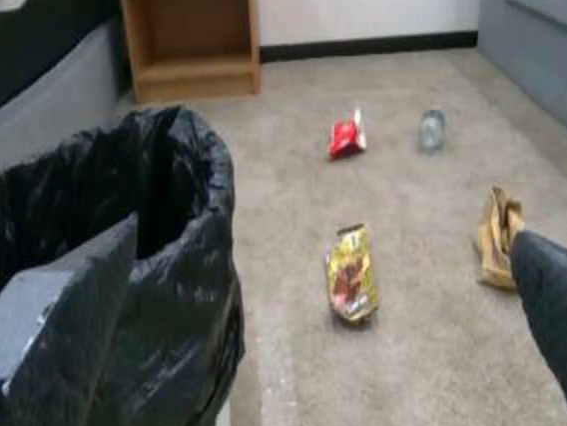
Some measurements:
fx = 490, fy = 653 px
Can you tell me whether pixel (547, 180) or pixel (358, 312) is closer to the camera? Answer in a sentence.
That's pixel (358, 312).
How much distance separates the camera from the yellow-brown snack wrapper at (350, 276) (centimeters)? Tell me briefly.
Around 78.0 centimetres.
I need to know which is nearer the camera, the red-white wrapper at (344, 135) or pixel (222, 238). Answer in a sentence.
Pixel (222, 238) sits closer.
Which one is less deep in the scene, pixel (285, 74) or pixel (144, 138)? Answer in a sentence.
The closer one is pixel (144, 138).
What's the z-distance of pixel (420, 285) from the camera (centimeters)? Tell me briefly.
Roughly 77.4 centimetres.
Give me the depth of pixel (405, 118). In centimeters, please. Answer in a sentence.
The depth is 134.1 centimetres.
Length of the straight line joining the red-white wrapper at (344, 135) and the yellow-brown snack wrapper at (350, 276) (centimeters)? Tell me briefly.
About 44.0 centimetres.
